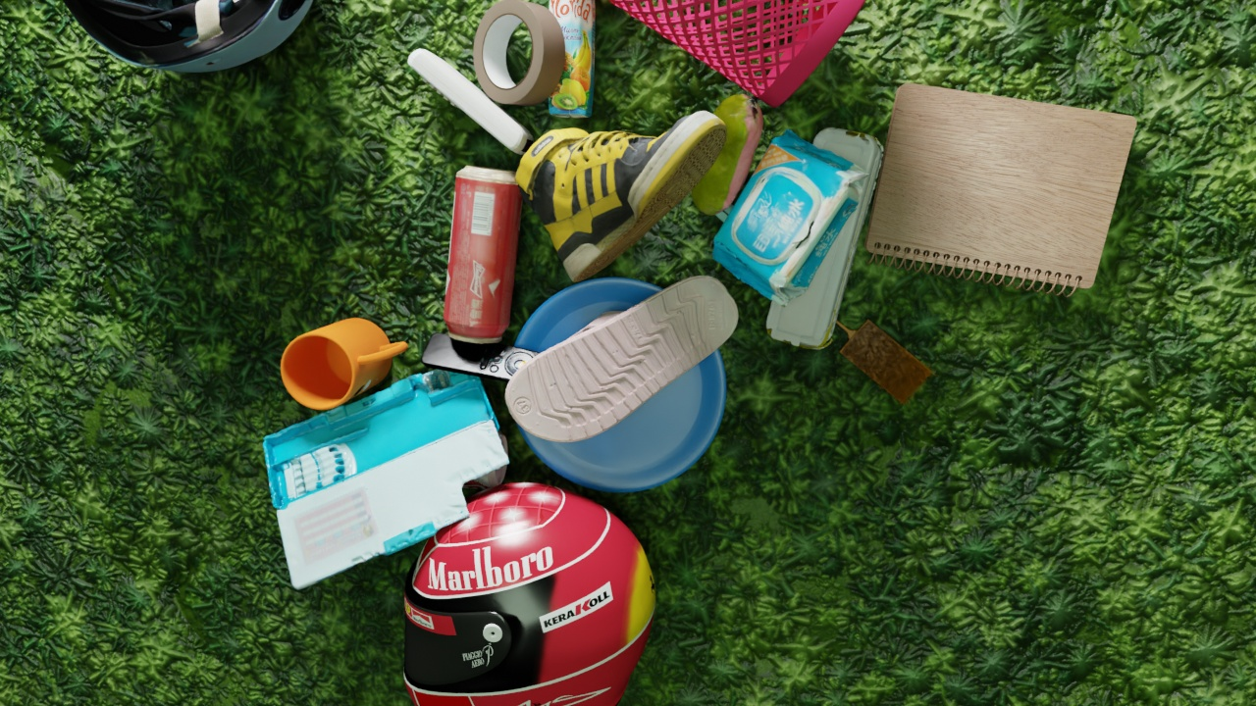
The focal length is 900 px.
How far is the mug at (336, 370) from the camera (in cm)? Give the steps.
Edges: (288, 393), (407, 343)
Real size across the view: about 13.2 cm
Size in the image = sqrt((407 - 288)^2 + (393 - 343)^2) = 129 px
Depth = focal length * real size / size in the image = 900 * 13.2 / 129 = 92.1 cm
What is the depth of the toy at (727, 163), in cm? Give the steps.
Edges: (745, 94), (711, 214)
Real size across the view: about 11.4 cm
Size in the image = sqrt((745 - 711)^2 + (214 - 94)^2) = 125 px
Depth = focal length * real size / size in the image = 900 * 11.4 / 125 = 82.1 cm
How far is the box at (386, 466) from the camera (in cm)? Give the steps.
Edges: (277, 517), (498, 424)
Real size across the view: about 23.4 cm
Size in the image = sqrt((498 - 277)^2 + (517 - 424)^2) = 240 px
Depth = focal length * real size / size in the image = 900 * 23.4 / 240 = 87.8 cm
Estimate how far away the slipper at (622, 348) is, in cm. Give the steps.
Edges: (517, 423), (734, 300)
Real size across the view: about 24.3 cm
Size in the image = sqrt((734 - 517)^2 + (423 - 300)^2) = 249 px
Depth = focal length * real size / size in the image = 900 * 24.3 / 249 = 87.8 cm
